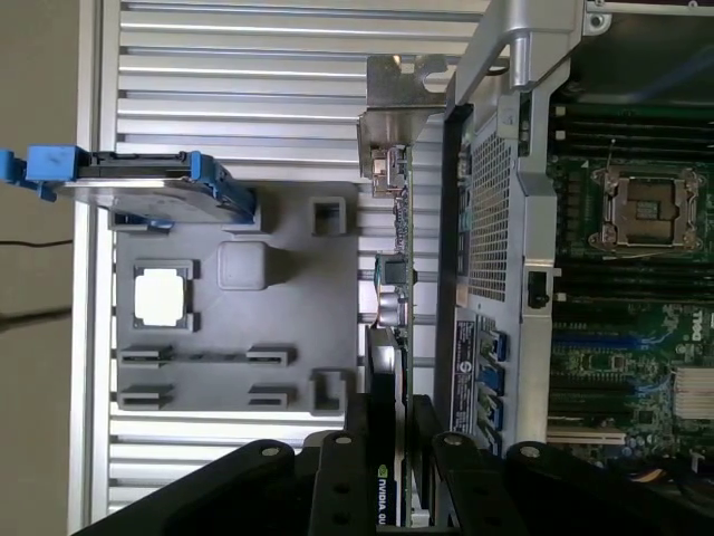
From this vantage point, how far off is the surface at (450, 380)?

0.385 metres

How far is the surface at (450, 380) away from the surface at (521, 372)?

0.158 metres

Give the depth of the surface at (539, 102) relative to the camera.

0.246 metres

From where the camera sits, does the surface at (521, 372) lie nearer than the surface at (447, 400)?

yes

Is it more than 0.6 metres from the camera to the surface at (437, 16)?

no

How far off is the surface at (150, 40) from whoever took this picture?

0.400 metres

